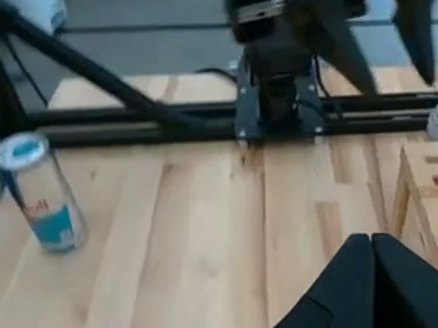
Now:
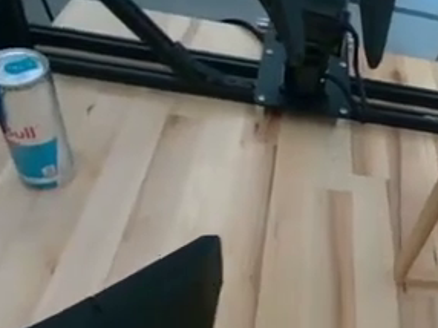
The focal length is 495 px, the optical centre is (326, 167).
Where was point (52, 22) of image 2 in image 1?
[47, 106]
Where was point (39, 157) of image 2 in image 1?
[55, 225]
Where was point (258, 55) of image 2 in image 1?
[234, 96]
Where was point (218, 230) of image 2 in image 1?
[223, 258]
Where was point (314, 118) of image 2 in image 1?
[294, 141]
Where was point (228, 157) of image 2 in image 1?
[222, 191]
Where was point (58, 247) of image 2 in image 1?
[86, 299]
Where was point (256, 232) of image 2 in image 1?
[257, 252]
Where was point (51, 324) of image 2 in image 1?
on the gripper
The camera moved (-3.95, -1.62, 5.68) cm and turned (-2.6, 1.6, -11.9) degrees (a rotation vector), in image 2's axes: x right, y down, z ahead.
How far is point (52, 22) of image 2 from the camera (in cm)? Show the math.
Match in image 1: (47, 106)
Lens distortion: small
Corrected for the turn = (47, 106) rotated by (2.6, -1.6, 11.9) degrees = (47, 23)
Parallax in x = 47 - 52 = -5 px, too small to triangulate
Estimated depth ≈ 70.6 cm
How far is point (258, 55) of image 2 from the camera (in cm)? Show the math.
Match in image 1: (234, 96)
Lens distortion: small
Corrected for the turn = (234, 96) rotated by (2.6, -1.6, 11.9) degrees = (238, 53)
Parallax in x = 238 - 258 = -20 px
Pixels from centre = 238 - 326 = -88 px
Depth = (focal length * move right - pixels from centre * move ahead) / parallax = (495 * (-3.95) - (-88) * 5.68) / (-20) = (-1955.25 - (-499.84)) / (-20) = -1455.41 / (-20) = 72.8 cm
